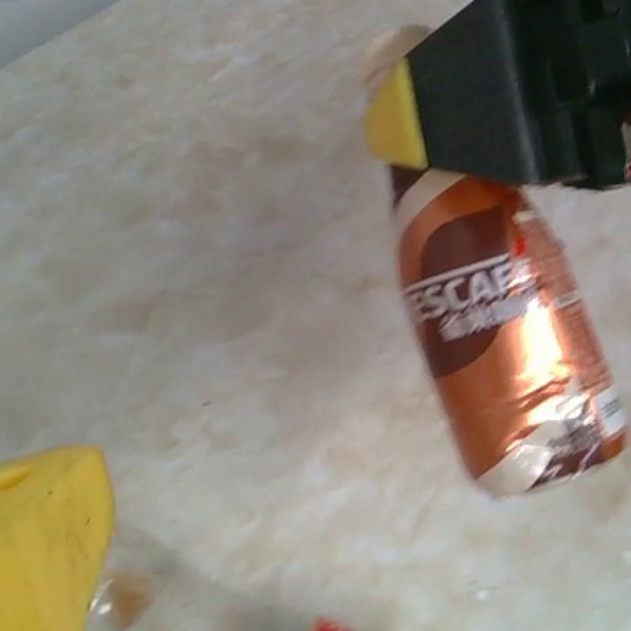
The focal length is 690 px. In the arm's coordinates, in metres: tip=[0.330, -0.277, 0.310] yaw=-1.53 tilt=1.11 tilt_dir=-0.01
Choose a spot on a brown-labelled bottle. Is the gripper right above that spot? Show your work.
Brown-labelled bottle: at (489, 287)
Spot straight below the gripper: below the image
Gap right in the image ≈ 0.041 m
Gap up in the image ≈ 0.091 m
Image right, in the arm's axes = (cos(yaw), sin(yaw)) = (cos(-1.53), sin(-1.53)) = (0.041, -0.999)
Image up, in the arm's axes = (-sin(yaw), cos(yaw)) = (0.999, 0.041)
Move = gap right × image right + gap up × image up = 0.041 × (0.041, -0.999) + 0.091 × (0.999, 0.041) = (0.093, -0.037) m
Goal = tip + move = (0.330, -0.277) + (0.093, -0.037) = (0.423, -0.314) m
Length of the move = √(0.093² + (-0.037)²) = 0.100 m
Lined up (within 0.02 m)? 0.100 ≥ 0.02, so no
